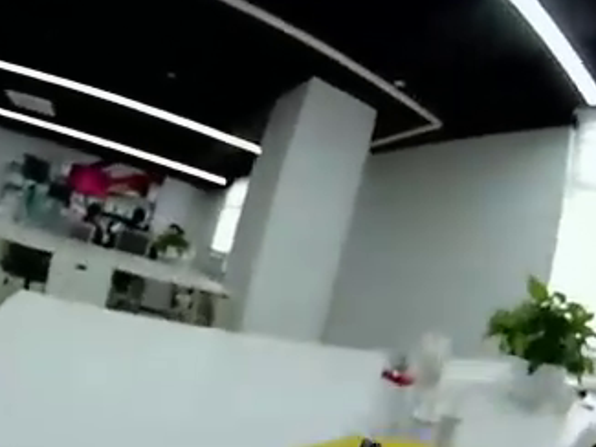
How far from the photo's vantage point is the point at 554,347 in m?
0.868

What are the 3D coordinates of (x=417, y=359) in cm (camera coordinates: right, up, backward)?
(15.5, -18.0, -47.4)

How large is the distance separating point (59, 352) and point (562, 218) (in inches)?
112.03

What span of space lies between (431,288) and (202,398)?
2877mm

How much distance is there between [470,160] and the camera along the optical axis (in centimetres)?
318.9

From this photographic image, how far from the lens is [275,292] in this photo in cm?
301.2

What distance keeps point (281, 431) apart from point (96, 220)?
4445mm

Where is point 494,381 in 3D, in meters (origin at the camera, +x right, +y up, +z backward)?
(0.689, -0.564, -1.176)

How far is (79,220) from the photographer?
4377mm

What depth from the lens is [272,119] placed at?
3646mm

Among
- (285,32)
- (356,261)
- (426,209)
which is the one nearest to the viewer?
(285,32)

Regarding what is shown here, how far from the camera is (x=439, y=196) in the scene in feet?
11.077

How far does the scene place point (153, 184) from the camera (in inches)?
218.31

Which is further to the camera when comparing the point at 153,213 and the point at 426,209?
the point at 153,213

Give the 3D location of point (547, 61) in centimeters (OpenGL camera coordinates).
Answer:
(166.8, 119.4, -213.7)

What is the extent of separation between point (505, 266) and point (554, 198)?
640mm

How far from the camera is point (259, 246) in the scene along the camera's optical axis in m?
2.980

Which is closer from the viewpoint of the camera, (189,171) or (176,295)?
(176,295)

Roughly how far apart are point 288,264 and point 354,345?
1.262 meters

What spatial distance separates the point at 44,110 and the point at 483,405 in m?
6.321

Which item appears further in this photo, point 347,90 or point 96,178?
point 96,178

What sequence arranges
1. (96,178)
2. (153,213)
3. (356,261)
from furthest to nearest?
(153,213) > (96,178) > (356,261)

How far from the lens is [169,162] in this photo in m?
5.770
